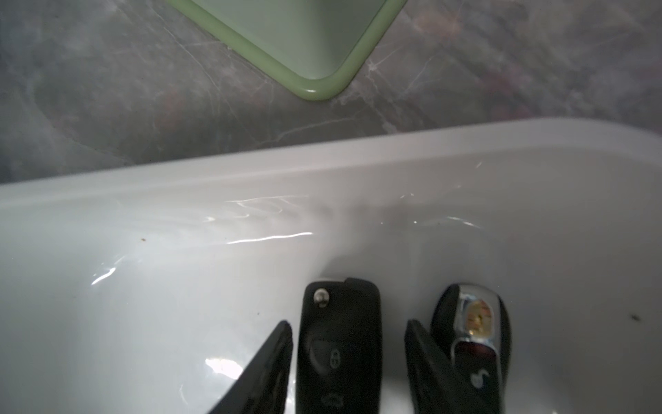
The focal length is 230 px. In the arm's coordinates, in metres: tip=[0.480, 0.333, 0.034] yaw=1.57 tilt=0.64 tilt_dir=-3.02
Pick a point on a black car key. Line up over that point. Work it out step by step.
Black car key: at (340, 344)
Where the gripper would land: (342, 334)
Gap right in the picture ~ 0.000 m
Gap up in the picture ~ 0.000 m
Picture right, in the arm's axes = (cos(yaw), sin(yaw)) = (cos(1.57), sin(1.57)) = (0.001, 1.000)
Picture up, in the arm's axes = (-sin(yaw), cos(yaw)) = (-1.000, 0.001)
Move = gap right * picture right + gap up * picture up = 0.000 * (0.001, 1.000) + 0.000 * (-1.000, 0.001) = (0.000, 0.000) m
New position = tip + move = (0.480, 0.333) + (0.000, 0.000) = (0.480, 0.333) m
Distance to move = sqrt(0.000**2 + 0.000**2) = 0.000 m
Lined up before the move (within 0.02 m)? 0.000 < 0.02, so yes
